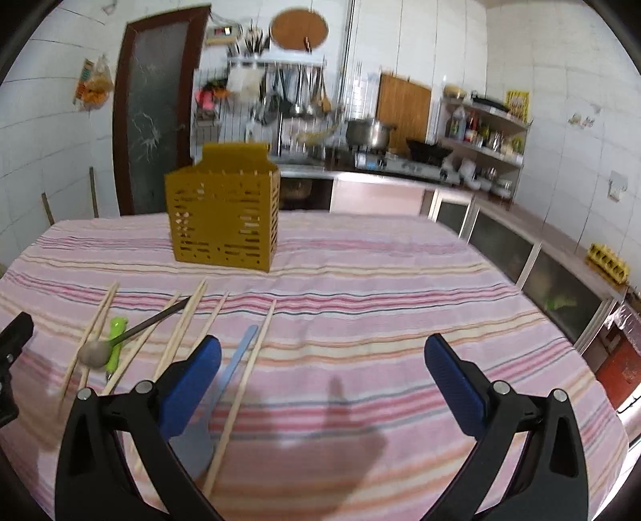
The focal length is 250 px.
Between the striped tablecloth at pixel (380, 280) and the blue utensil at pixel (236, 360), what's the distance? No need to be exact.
22 cm
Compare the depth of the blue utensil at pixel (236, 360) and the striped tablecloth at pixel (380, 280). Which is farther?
The striped tablecloth
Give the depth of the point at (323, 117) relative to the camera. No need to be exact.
137 cm
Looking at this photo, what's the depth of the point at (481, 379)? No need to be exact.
7 cm
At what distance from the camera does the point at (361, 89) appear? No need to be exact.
134 cm
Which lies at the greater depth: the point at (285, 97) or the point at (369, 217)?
The point at (285, 97)
